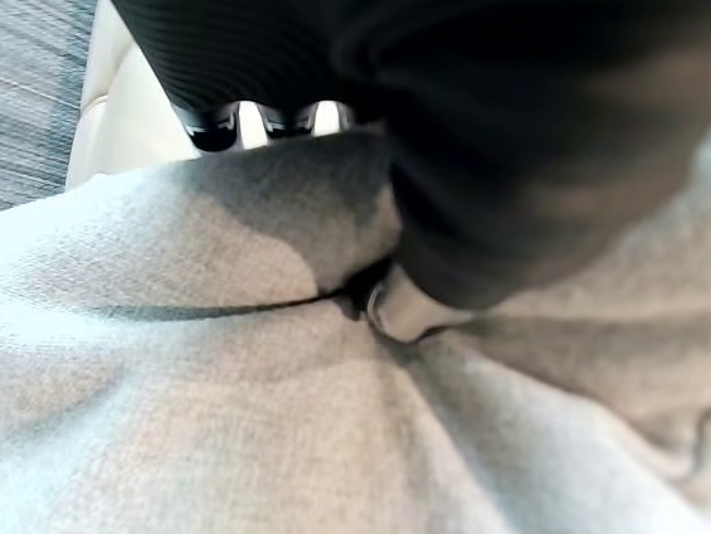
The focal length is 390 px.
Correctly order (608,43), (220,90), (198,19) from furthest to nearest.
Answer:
(220,90) → (198,19) → (608,43)

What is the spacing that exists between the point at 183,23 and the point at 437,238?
5.6cm

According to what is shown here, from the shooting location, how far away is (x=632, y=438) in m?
0.087

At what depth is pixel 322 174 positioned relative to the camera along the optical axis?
3.50 inches

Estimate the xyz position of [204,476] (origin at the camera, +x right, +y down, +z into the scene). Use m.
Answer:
(-0.029, 0.040, 0.074)

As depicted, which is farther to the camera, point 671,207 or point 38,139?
point 38,139

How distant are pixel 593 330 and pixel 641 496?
0.036 meters

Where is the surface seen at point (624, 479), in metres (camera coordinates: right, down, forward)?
(0.054, 0.043, 0.078)

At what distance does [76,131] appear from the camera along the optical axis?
613 millimetres

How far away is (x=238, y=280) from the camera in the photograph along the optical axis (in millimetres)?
85

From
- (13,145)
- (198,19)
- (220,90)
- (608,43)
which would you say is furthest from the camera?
(13,145)

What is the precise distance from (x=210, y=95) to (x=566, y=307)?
0.095m

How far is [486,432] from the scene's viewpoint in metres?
0.087

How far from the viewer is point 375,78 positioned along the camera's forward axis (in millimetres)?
65

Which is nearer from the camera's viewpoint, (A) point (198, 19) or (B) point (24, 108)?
(A) point (198, 19)

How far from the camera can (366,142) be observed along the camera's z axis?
90mm

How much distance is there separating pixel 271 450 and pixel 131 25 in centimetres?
8.4

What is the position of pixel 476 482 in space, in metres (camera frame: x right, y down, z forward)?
(0.026, 0.046, 0.082)

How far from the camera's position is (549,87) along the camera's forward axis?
4.8cm

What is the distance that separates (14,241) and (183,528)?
0.071 meters

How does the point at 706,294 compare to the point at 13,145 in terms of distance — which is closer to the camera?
the point at 706,294

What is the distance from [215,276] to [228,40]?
4.4 cm

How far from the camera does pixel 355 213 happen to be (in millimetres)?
88
